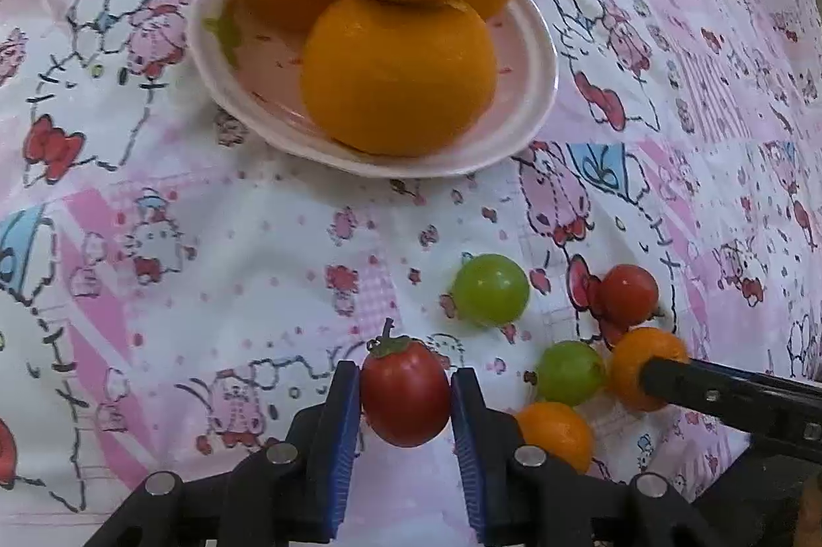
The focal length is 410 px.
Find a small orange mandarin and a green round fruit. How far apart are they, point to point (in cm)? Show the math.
Small orange mandarin: pixel (641, 345), depth ≈ 17.0 cm
Green round fruit: pixel (491, 288), depth ≈ 16.7 cm
Difference in the image plane ≈ 8.3 cm
Depth difference = 17.0 − 16.7 = 0.3 cm
Straight-line distance = √(difference in the image plane² + depth difference²) = √(8.3² + 0.3²) = 8.3 cm
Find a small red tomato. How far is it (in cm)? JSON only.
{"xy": [403, 377], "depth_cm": 11.4}
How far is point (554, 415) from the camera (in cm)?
15.6
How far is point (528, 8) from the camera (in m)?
0.206
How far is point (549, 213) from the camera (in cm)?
20.5
